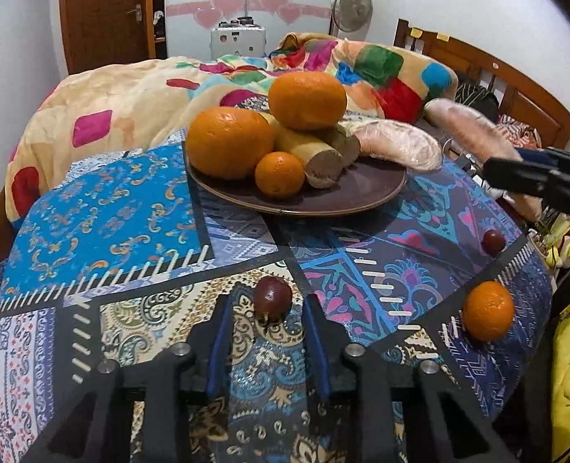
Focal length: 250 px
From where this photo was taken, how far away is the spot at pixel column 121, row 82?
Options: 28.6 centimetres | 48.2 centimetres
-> 48.2 centimetres
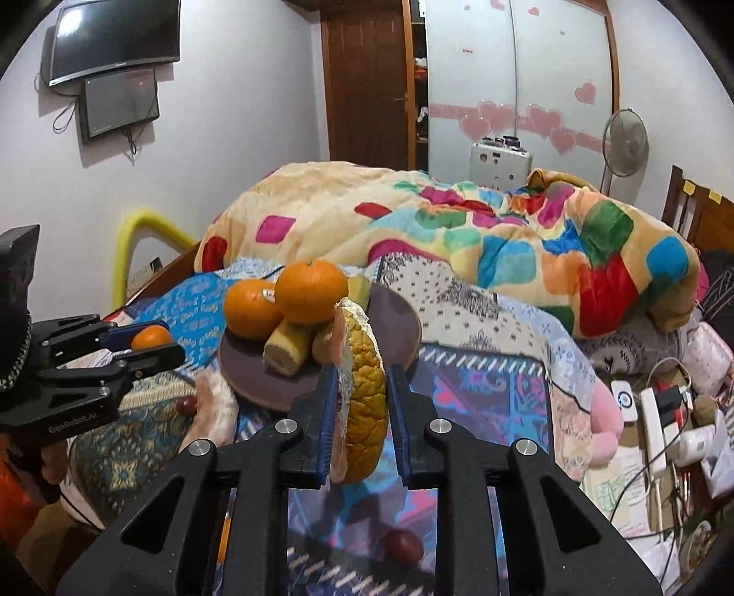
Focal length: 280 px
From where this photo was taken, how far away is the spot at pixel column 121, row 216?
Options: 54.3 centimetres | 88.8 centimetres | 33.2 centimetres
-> 88.8 centimetres
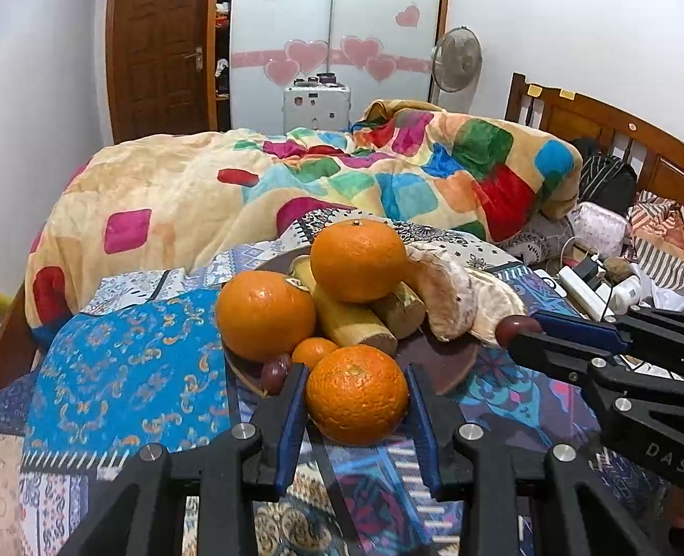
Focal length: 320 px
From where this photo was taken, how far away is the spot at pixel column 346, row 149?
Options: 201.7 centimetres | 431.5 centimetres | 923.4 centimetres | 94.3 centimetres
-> 94.3 centimetres
